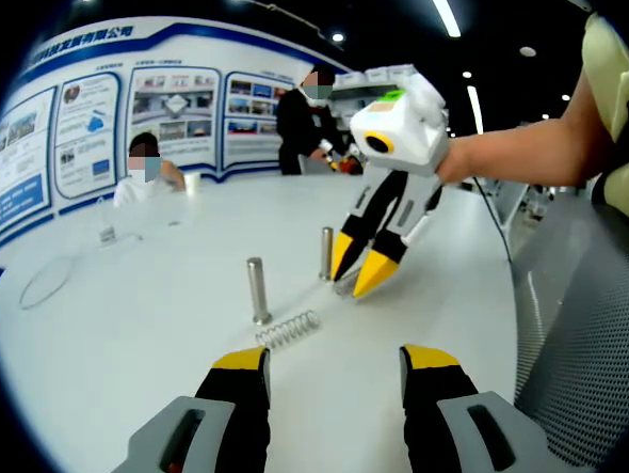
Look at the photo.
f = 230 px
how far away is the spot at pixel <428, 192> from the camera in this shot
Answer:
roughly 0.177 meters
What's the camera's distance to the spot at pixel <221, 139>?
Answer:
roughly 2.071 meters
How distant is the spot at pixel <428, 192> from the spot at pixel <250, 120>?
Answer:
roughly 2.560 meters
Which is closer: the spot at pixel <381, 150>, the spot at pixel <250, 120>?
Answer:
the spot at pixel <381, 150>
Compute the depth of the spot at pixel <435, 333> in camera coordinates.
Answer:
roughly 0.163 meters
